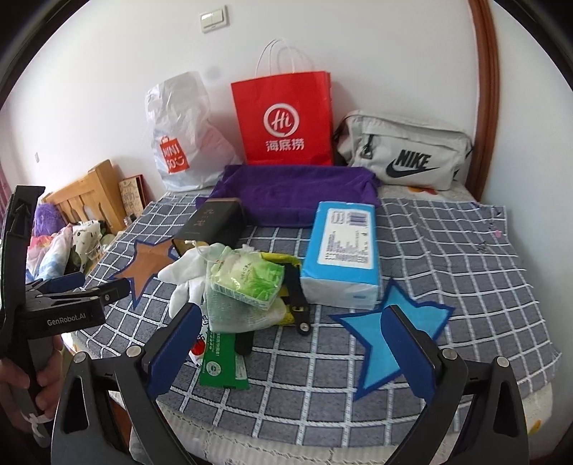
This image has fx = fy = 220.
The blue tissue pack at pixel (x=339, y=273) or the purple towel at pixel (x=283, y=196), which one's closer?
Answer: the blue tissue pack
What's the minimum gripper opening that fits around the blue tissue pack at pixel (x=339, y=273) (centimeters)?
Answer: 8.6 centimeters
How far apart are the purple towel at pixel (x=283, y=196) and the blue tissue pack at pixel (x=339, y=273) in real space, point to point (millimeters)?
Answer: 292 millimeters
